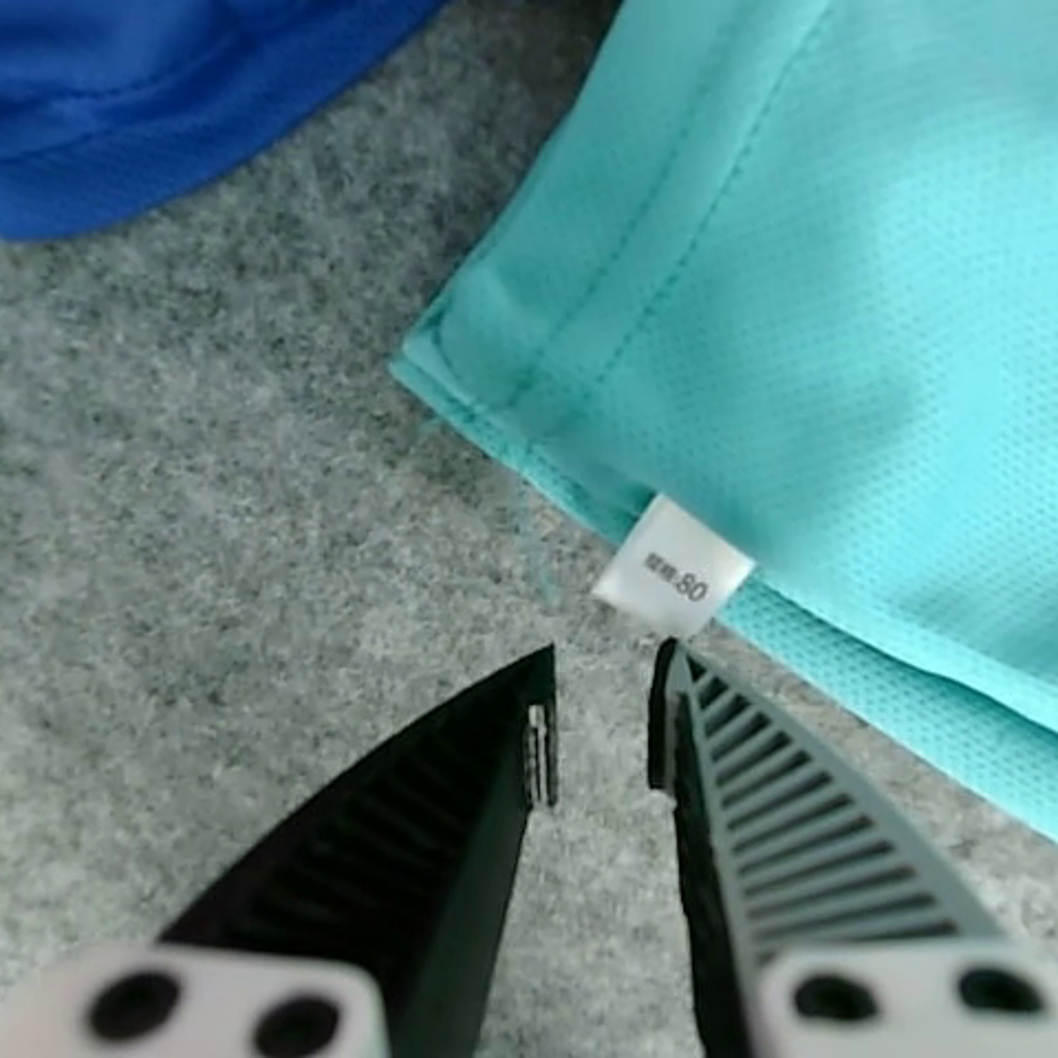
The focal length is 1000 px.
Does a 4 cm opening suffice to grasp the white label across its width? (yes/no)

yes

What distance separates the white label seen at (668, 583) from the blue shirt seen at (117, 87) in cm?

8.8

